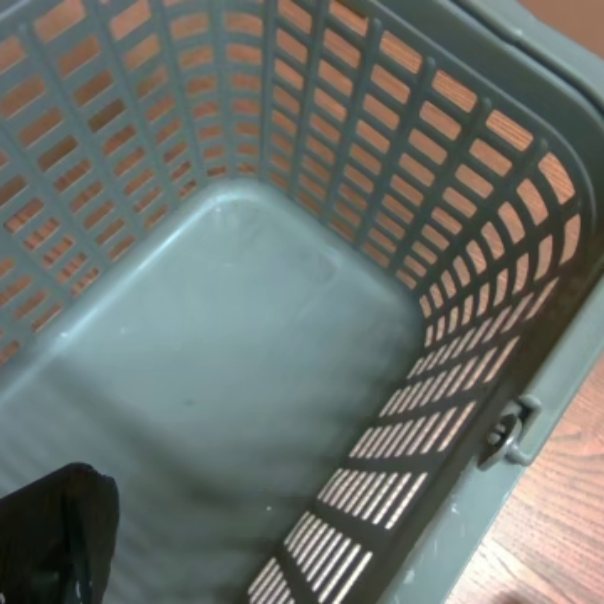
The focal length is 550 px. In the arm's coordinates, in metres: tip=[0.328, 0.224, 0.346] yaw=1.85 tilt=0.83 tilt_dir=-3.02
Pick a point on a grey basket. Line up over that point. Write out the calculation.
Grey basket: at (249, 237)
Where the gripper would land: (285, 504)
Offset right in the image ≈ -0.045 m
Offset up in the image ≈ 0.214 m
Image right, in the arm's axes = (cos(yaw), sin(yaw)) = (cos(1.85), sin(1.85)) = (-0.276, 0.961)
Image up, in the arm's axes = (-sin(yaw), cos(yaw)) = (-0.961, -0.276)
Move = offset right · image right + offset up · image up = -0.045 · (-0.276, 0.961) + 0.214 · (-0.961, -0.276) = (-0.193, -0.102) m
Goal = tip + move = (0.328, 0.224) + (-0.193, -0.102) = (0.135, 0.122) m
Length of the move = √((-0.193)² + (-0.102)²) = 0.218 m
Lined up to begin with (within 0.02 m)? 0.218 ≥ 0.02, so no
